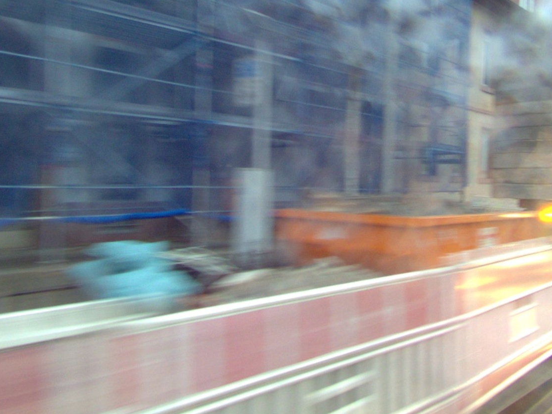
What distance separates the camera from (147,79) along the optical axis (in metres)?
7.92

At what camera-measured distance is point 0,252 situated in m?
7.98

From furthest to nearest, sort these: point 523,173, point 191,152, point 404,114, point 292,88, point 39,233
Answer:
1. point 404,114
2. point 292,88
3. point 523,173
4. point 191,152
5. point 39,233

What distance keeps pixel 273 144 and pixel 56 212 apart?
4.71 m

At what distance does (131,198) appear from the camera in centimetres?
965

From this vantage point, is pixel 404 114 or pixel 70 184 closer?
pixel 70 184

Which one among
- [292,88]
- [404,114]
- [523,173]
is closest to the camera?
[523,173]

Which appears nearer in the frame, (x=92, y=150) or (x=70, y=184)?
(x=70, y=184)

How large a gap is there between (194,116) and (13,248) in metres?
3.80

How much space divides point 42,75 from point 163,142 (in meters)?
3.29

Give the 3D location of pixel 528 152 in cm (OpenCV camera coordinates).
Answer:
(543, -115, 1090)

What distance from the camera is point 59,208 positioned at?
28.4 feet

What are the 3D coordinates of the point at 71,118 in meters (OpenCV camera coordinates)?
(-3.00, -1.24, 7.06)

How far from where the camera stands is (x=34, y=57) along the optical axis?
674cm

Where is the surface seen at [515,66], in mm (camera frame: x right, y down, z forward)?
(5263, -2993, 11038)

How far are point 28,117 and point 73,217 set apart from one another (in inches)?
84.0

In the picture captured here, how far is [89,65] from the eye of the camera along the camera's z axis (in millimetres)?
7321

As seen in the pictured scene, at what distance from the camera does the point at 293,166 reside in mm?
12717

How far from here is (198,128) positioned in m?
10.6

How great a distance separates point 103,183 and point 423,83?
11766mm

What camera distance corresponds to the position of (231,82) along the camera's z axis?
29.3ft

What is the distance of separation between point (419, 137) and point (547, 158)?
622 cm
